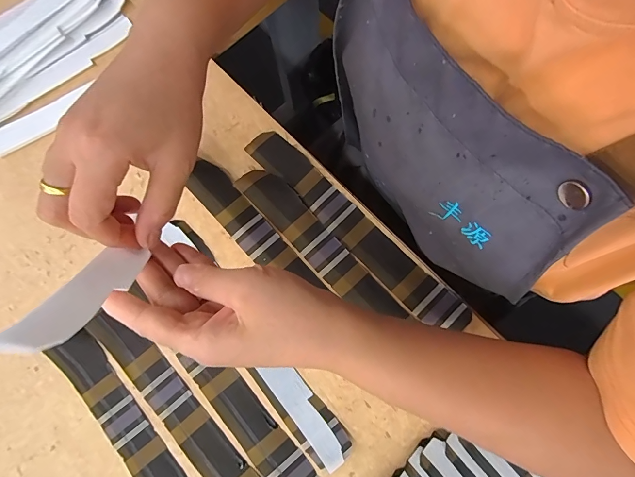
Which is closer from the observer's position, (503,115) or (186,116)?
(503,115)

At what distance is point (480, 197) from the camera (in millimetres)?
208

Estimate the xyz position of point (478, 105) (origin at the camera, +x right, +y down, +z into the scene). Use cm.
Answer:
(8.0, -6.6, 17.5)

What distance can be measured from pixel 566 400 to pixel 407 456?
148 mm

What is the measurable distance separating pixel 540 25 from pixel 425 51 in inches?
2.07

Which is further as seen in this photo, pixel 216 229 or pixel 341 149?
pixel 341 149

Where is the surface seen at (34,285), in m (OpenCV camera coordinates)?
(-0.263, 0.044, 0.346)

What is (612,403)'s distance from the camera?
0.627 ft

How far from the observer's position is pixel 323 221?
345mm

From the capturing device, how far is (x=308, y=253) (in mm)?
342

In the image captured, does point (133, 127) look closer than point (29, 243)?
Yes

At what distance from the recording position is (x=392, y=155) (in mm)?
261

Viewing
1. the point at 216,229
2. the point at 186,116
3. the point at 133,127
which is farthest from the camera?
the point at 216,229

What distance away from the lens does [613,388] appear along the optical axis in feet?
0.632

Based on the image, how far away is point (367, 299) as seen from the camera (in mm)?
333

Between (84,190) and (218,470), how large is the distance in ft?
0.831

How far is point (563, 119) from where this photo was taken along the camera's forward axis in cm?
16.8

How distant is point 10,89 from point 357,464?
48.8 centimetres

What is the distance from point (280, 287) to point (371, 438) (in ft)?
0.668

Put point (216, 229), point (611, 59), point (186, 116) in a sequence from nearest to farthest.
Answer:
point (611, 59) < point (186, 116) < point (216, 229)

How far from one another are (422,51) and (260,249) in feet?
0.719

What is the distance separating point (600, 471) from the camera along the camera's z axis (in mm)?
200

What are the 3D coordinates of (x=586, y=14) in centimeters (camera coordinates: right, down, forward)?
(10.8, -9.0, 14.1)
